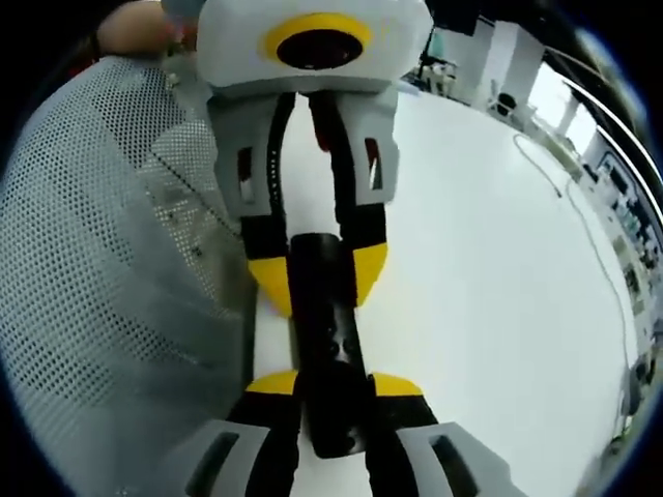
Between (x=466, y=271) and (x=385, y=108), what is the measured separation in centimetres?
15.1

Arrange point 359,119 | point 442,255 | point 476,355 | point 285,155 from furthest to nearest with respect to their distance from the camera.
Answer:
point 285,155 > point 442,255 > point 476,355 > point 359,119

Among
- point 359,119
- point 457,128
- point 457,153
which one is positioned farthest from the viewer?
point 457,128

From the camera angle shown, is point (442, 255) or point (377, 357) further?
point (442, 255)

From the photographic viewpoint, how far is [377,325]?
0.144 meters

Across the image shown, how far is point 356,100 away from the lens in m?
0.078

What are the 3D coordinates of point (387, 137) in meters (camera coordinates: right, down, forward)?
(0.027, -0.063, 0.090)

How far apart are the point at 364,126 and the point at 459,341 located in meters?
0.155

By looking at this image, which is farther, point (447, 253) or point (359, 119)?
point (447, 253)

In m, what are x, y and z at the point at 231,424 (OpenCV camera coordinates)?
(-0.033, 0.052, 0.053)

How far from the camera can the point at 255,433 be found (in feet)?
0.165

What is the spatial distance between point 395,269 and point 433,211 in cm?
8.8

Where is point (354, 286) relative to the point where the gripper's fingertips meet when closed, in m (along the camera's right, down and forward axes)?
(0.003, -0.044, 0.004)

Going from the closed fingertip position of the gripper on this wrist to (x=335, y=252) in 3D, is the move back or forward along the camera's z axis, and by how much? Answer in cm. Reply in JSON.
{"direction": "forward", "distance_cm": 2.1}

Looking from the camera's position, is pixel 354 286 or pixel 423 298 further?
pixel 423 298

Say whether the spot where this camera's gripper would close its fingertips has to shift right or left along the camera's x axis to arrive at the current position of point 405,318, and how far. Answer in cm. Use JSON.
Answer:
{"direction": "right", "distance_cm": 4.1}

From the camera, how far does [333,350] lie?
114 millimetres

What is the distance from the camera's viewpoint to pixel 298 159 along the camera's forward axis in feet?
0.768

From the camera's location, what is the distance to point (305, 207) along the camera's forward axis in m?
0.194

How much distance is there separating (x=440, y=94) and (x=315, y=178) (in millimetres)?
2209

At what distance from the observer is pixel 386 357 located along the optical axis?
0.133 meters

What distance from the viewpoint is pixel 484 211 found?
0.212m

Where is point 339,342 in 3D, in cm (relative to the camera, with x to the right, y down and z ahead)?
(0.4, 4.2, 11.7)

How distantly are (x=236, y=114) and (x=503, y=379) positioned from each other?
0.247 m

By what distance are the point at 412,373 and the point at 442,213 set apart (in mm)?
159

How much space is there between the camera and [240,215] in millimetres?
100

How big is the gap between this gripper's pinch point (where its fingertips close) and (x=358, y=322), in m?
0.025
